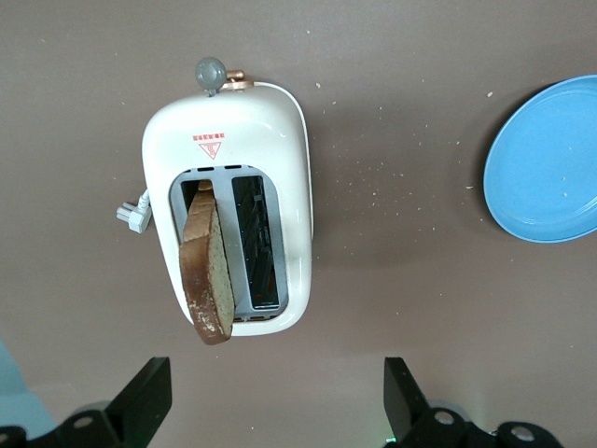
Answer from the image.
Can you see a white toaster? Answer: Yes.
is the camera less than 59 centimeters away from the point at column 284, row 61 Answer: Yes.
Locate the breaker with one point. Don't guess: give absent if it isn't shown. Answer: absent
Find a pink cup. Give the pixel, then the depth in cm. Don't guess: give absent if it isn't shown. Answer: absent
